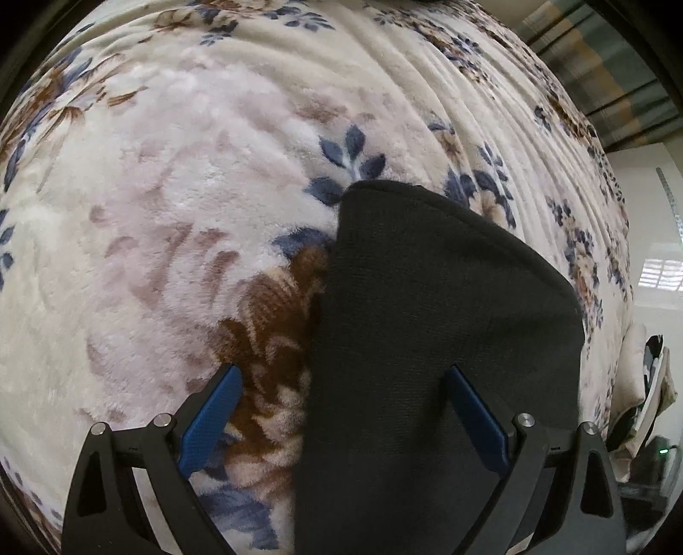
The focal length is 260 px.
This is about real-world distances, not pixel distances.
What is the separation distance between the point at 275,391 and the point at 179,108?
18.1 cm

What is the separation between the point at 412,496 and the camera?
0.104 m

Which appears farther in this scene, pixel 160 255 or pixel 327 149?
pixel 327 149

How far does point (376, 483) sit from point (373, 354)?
0.069m

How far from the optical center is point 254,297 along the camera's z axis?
0.118 m

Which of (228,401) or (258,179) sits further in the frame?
(258,179)

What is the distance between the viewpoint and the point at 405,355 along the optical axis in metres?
0.114

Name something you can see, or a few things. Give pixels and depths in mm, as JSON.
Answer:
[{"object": "floral blanket", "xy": [179, 205], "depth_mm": 110}]

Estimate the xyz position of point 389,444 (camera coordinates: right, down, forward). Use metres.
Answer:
(0.022, 0.074, 0.107)

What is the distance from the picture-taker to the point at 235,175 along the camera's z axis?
0.403 feet

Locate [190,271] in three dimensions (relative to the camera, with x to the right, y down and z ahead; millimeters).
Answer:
(-72, -8, 109)

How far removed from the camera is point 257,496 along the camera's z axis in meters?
0.103

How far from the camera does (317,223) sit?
0.136 m

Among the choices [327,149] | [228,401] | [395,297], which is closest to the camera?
[228,401]

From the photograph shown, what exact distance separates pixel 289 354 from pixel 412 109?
0.682ft

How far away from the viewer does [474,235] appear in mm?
123

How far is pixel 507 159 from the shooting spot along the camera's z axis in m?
0.226
